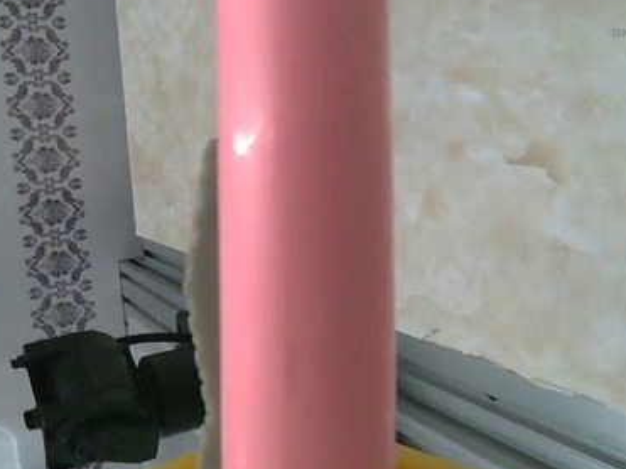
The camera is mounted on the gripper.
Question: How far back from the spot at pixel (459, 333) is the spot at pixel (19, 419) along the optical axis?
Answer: Around 11.4 cm.

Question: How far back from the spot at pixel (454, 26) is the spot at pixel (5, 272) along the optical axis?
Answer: Around 45.4 cm.

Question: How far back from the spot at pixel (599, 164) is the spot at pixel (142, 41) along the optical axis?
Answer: Around 39.2 cm.

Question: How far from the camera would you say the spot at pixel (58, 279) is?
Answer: Around 75.4 cm.

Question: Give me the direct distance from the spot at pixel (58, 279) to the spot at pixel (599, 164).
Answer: Around 66.2 cm.

